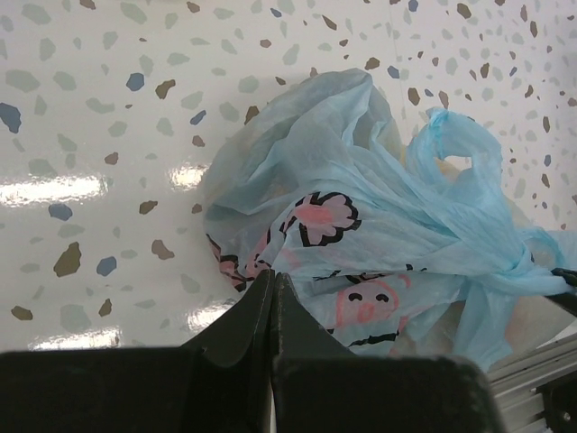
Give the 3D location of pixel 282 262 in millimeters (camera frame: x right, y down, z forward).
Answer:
(-6, 21, 176)

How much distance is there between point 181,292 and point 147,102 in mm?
153

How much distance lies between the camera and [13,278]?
9.57 inches

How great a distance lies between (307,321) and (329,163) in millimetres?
109

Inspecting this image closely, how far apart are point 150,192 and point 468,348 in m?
0.246

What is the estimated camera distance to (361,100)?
207mm

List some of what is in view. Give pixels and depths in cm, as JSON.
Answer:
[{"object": "bag", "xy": [360, 207], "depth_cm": 17.0}]

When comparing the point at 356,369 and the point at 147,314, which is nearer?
the point at 356,369

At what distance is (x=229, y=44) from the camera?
300 millimetres

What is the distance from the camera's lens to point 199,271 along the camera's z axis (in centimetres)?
28.6

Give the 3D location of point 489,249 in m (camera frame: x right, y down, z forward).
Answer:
(0.096, 0.015, 0.170)

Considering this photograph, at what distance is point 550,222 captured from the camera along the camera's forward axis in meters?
0.431

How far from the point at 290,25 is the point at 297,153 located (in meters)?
0.187

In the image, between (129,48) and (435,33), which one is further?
(435,33)

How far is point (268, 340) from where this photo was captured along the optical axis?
3.20 inches

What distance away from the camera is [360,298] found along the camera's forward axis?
0.173 meters

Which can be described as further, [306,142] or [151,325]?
[151,325]

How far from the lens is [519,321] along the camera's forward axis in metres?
0.204
